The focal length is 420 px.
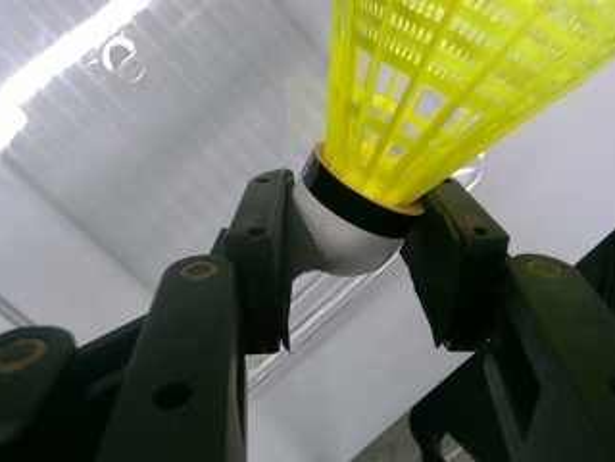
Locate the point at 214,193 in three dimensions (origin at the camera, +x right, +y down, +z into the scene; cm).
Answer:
(-4.7, -1.9, 21.3)

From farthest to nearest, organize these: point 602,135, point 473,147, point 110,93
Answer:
point 602,135 → point 110,93 → point 473,147

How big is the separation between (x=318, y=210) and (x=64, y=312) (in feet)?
0.602

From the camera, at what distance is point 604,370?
0.052m

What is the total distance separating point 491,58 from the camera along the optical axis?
66mm

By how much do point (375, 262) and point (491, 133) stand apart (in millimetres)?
39

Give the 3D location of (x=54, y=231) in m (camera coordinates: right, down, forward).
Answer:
(-0.124, 0.000, 0.210)

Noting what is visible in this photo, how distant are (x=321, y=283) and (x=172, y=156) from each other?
101 millimetres

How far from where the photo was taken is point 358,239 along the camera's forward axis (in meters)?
0.094

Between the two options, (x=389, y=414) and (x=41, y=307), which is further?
(x=389, y=414)

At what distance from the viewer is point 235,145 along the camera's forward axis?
0.686ft

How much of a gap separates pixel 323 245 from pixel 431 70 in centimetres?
4.4

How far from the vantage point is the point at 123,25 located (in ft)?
0.635

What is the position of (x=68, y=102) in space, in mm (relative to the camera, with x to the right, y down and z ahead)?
(-111, -59, 198)

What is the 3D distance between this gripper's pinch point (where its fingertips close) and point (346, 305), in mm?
134

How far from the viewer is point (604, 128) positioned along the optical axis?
224 millimetres

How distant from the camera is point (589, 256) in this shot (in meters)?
0.321

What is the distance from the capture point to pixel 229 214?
0.215m

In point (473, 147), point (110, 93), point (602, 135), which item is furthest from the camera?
point (602, 135)

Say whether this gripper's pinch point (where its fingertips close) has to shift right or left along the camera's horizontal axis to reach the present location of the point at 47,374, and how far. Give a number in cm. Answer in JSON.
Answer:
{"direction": "left", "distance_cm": 4.3}

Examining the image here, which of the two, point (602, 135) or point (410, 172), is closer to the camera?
point (410, 172)

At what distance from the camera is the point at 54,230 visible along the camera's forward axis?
21.0cm

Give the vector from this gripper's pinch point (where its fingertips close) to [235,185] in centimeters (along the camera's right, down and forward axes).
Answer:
(-4.6, -1.8, 10.6)

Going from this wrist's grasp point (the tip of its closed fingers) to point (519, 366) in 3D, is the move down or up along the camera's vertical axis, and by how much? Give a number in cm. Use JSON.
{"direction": "down", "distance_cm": 2.9}

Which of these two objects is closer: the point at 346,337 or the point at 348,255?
the point at 348,255

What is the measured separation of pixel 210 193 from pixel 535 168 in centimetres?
17.6
